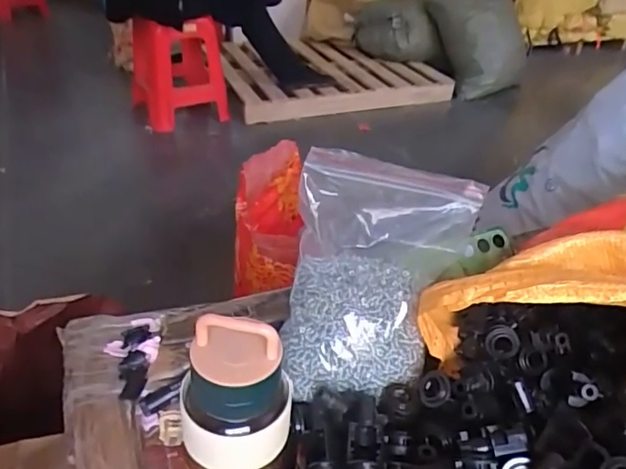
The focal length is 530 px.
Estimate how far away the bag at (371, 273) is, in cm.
43.8
